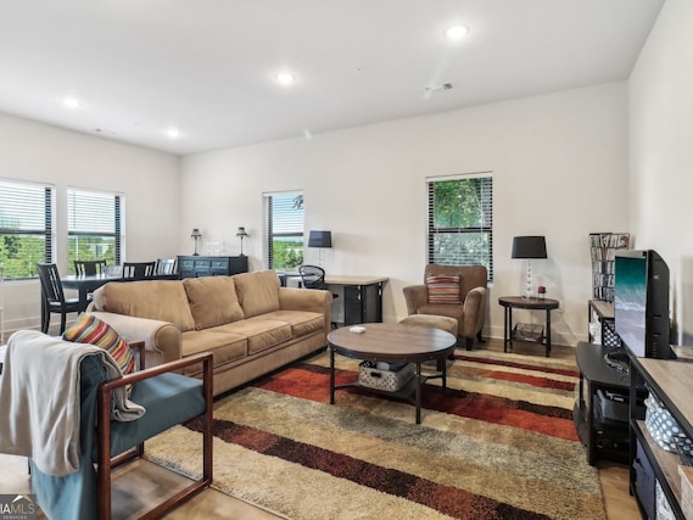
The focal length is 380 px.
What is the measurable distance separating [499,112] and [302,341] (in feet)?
11.7

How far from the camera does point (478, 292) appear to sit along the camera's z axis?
13.4ft

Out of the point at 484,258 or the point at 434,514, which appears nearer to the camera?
the point at 434,514

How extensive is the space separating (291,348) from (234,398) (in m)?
0.78

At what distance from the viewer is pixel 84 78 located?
4.01 metres

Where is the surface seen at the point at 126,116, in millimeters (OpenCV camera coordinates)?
(-2945, -1921, 5136)

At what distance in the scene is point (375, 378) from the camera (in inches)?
109

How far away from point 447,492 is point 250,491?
924 millimetres

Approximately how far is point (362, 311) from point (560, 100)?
337cm

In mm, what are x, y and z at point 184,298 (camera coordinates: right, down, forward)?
(-1385, 334, 3284)

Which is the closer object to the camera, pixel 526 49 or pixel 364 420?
pixel 364 420

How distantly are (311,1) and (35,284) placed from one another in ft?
17.4

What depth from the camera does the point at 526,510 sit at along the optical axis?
1653mm

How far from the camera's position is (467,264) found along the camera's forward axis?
16.4ft

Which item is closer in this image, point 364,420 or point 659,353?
point 659,353

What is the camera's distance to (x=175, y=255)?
292 inches

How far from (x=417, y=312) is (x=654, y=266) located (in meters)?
2.65

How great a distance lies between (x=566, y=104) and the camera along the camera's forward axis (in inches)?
170

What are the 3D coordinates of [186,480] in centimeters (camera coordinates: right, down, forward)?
(-79, 109, 189)

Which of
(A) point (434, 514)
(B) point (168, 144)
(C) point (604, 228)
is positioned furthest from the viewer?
(B) point (168, 144)

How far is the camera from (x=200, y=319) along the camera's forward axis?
3.32 meters

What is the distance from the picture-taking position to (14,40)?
3286 millimetres

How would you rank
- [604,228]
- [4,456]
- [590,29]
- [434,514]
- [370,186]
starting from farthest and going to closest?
1. [370,186]
2. [604,228]
3. [590,29]
4. [4,456]
5. [434,514]
